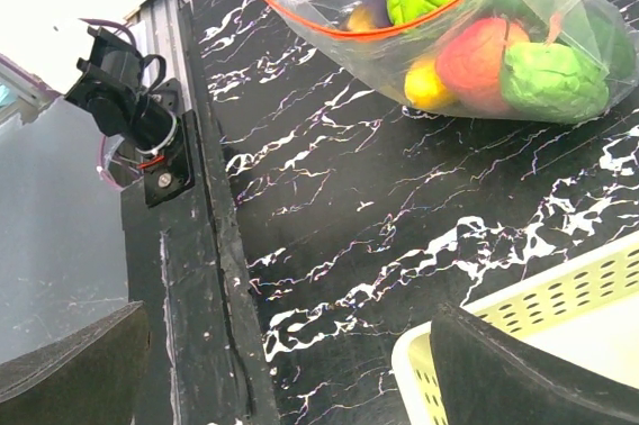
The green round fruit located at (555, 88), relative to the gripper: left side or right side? right
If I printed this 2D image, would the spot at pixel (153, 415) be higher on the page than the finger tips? no
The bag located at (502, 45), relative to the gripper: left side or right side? right
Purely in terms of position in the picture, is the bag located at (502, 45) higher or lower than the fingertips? higher
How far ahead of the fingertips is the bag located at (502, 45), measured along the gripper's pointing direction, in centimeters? 21.3
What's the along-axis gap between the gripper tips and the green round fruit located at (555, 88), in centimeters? 19.3
